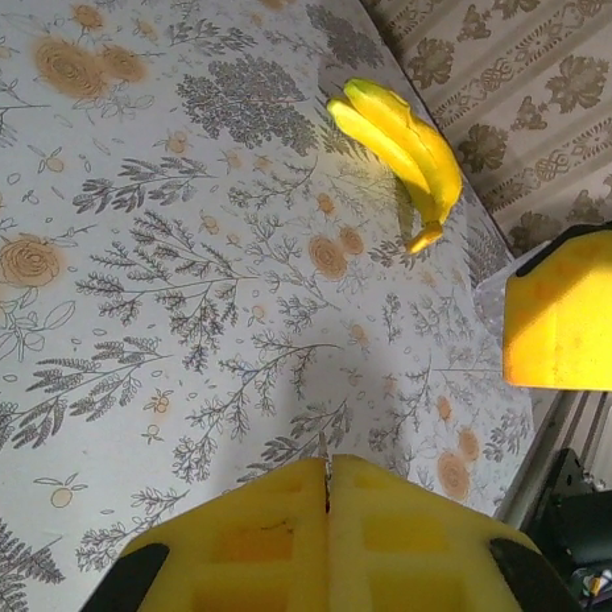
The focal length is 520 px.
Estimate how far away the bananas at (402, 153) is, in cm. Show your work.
True size: about 15.9 cm
Opposite edges: (359, 78), (444, 224)
Size in pixels = sqrt((444 - 359)^2 + (224 - 78)^2) = 169 px
Depth = focal length * true size / size in pixels = 520 * 15.9 / 169 = 48.9 cm
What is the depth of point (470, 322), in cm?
52.7
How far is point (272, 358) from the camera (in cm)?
33.7
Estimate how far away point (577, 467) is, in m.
0.539
